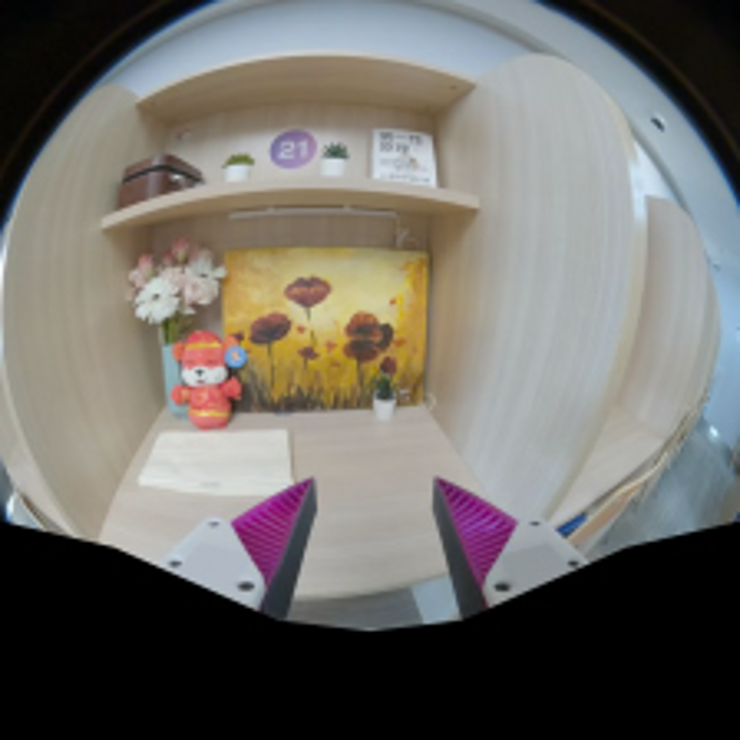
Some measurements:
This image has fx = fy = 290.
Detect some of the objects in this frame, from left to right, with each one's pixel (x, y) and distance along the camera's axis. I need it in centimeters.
pink and white flower bouquet: [166, 292]; 47.5 cm
blue vase: [170, 368]; 55.8 cm
red plush toy: [209, 394]; 57.6 cm
small potted plant: [239, 166]; 39.5 cm
purple round sign: [298, 147]; 52.1 cm
light wooden board: [308, 193]; 42.1 cm
poppy flower painting: [318, 322]; 65.4 cm
small potted plant: [335, 160]; 42.2 cm
light wooden board: [374, 530]; 41.2 cm
small potted plant: [384, 391]; 68.3 cm
white calligraphy sign: [398, 156]; 52.3 cm
light wooden board: [536, 295]; 33.9 cm

